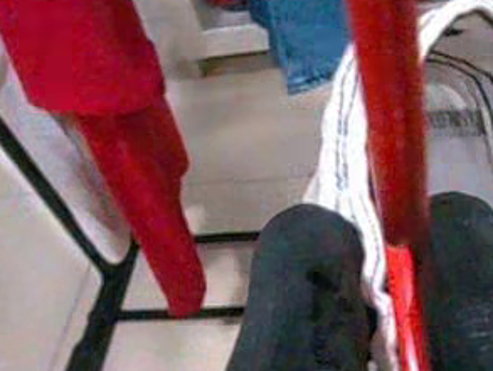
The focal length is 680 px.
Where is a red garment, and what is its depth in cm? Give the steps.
Pixel: (59, 64)
Endpoints: (15, 65), (135, 11)
Apparent size = sqrt((135 - 15)**2 + (65 - 11)**2) = 132 px
True size ~ 10.8 cm
Distance = focal length * true size / apparent size = 680 * 10.8 / 132 = 55.6 cm
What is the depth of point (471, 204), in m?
0.085
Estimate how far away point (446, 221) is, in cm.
8.1
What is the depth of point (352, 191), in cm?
9.5
